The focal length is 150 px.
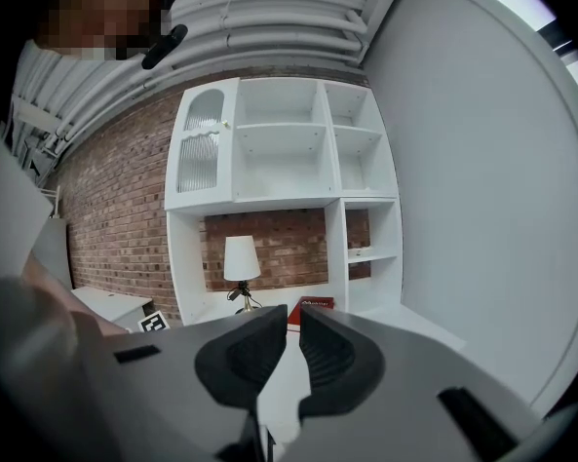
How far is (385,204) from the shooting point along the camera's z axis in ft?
2.09

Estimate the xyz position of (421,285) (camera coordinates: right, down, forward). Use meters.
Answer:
(0.852, 0.346, 0.717)

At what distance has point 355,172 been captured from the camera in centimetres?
81.2

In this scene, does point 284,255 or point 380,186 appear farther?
point 284,255

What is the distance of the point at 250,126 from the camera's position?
0.54 m

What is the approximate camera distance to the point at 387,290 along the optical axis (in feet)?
2.07

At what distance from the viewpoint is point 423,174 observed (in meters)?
0.68

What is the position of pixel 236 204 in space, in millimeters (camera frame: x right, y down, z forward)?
(-209, -107, 563)

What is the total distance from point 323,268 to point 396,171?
0.89 meters

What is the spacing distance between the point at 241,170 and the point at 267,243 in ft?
1.38

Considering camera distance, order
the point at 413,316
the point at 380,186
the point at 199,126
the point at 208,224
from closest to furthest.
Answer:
the point at 413,316, the point at 199,126, the point at 380,186, the point at 208,224

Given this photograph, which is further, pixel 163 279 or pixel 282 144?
pixel 163 279

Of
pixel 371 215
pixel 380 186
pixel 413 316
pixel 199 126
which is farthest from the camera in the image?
pixel 371 215

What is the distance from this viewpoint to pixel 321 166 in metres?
0.69

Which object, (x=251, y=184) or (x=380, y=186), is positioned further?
(x=251, y=184)

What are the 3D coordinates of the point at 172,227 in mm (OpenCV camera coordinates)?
(-490, -16, 527)

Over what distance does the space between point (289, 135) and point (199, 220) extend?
0.65 meters

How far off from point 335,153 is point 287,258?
0.61 m

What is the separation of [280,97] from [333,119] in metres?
0.37

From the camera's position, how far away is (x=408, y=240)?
0.84 metres

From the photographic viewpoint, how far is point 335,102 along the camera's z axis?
698mm

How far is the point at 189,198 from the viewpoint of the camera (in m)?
0.50

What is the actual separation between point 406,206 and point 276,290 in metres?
1.01
